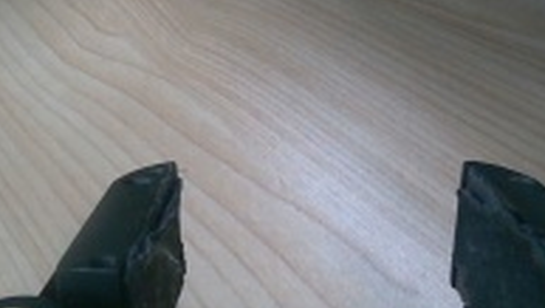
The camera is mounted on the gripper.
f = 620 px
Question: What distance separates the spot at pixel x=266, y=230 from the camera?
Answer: Approx. 17 cm.

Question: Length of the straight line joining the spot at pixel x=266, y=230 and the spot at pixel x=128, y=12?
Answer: Approx. 12 cm.

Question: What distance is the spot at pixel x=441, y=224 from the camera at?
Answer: Approx. 16 cm.

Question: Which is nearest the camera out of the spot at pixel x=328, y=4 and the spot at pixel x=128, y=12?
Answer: The spot at pixel x=328, y=4.

